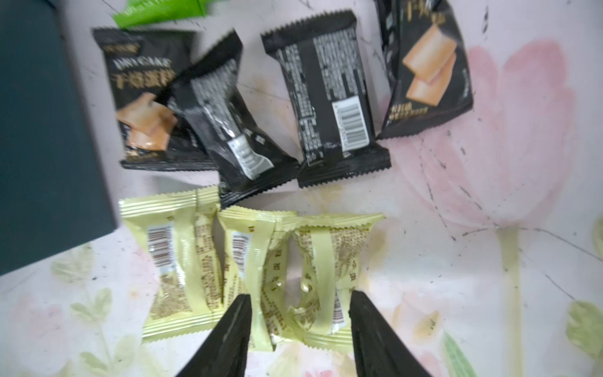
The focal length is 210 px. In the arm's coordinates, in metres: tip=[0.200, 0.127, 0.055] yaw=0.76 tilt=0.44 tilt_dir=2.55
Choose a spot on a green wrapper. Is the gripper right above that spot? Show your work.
Green wrapper: pixel (130, 17)
Spot straight below the gripper: (304, 275)
Error right in the picture ≈ -0.100 m
Error up in the picture ≈ 0.138 m
Picture right, in the arm's axes = (cos(yaw), sin(yaw)) = (cos(0.76), sin(0.76)) = (0.725, 0.689)
Picture up, in the arm's axes = (-sin(yaw), cos(yaw)) = (-0.689, 0.725)
Move = error right * picture right + error up * picture up = -0.100 * (0.725, 0.689) + 0.138 * (-0.689, 0.725) = (-0.168, 0.031) m
Goal = tip + move = (0.200, 0.127) + (-0.168, 0.031) = (0.032, 0.158) m
Length of the move = sqrt((-0.168)^2 + 0.031^2) = 0.171 m
Lined up (within 0.02 m)? 0.171 >= 0.02, so no
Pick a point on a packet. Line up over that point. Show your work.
Packet: pixel (312, 46)
Spot straight below the gripper: (304, 275)
Error right in the picture ≈ 0.004 m
Error up in the picture ≈ 0.120 m
Picture right, in the arm's axes = (cos(yaw), sin(yaw)) = (cos(0.76), sin(0.76)) = (0.725, 0.689)
Picture up, in the arm's axes = (-sin(yaw), cos(yaw)) = (-0.689, 0.725)
Move = error right * picture right + error up * picture up = 0.004 * (0.725, 0.689) + 0.120 * (-0.689, 0.725) = (-0.080, 0.090) m
Goal = tip + move = (0.200, 0.127) + (-0.080, 0.090) = (0.120, 0.217) m
Length of the move = sqrt((-0.080)^2 + 0.090^2) = 0.120 m
Lined up before moving (within 0.02 m)? 0.120 >= 0.02, so no
